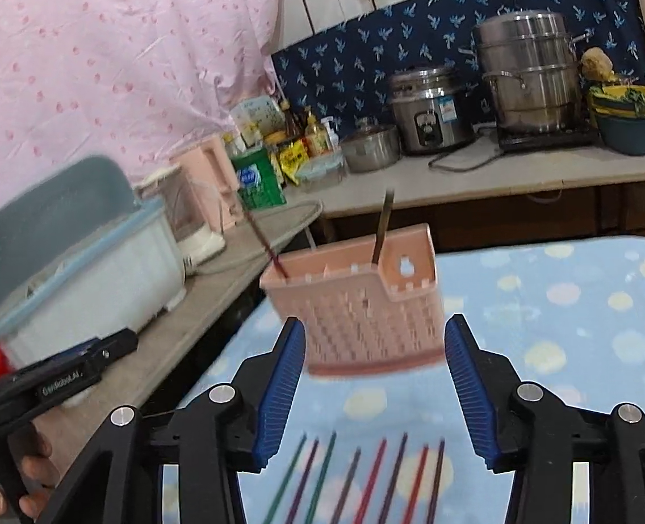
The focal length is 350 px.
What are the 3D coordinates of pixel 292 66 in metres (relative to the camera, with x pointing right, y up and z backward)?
(-0.146, 0.791, -1.284)

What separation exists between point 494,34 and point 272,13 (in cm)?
94.1

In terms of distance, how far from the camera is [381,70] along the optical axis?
1149mm

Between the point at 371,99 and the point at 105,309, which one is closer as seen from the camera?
the point at 105,309

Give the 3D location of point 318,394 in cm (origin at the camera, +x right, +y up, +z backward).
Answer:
(-0.9, -16.0, -40.7)

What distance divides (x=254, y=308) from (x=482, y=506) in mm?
586

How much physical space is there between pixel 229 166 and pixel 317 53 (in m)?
0.712

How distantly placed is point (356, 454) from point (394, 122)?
0.966m

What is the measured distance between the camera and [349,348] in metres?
0.394

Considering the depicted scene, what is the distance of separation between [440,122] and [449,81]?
13.4 cm

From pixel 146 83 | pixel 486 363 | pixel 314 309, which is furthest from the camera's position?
pixel 146 83

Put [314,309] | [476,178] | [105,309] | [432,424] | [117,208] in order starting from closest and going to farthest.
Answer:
[432,424] < [314,309] < [105,309] < [117,208] < [476,178]

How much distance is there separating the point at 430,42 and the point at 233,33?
71.2cm

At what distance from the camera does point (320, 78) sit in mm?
1274

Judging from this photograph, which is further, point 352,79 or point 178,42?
point 352,79

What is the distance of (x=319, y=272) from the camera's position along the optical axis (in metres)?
0.417

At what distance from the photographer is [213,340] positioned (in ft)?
2.061

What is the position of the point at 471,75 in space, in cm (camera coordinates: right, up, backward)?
(49.9, 64.5, -101.5)

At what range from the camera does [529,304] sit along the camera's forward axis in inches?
15.40

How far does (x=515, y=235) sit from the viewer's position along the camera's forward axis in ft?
2.556

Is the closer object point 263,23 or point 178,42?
point 178,42

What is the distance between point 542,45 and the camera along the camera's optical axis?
1.968 ft

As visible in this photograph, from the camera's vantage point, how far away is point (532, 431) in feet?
0.193
